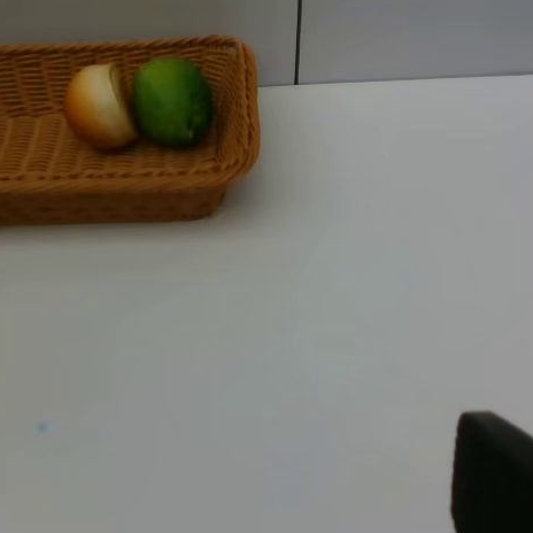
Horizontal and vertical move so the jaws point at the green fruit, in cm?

left 1.4 cm, up 0.1 cm

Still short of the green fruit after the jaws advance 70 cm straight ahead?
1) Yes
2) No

2) No

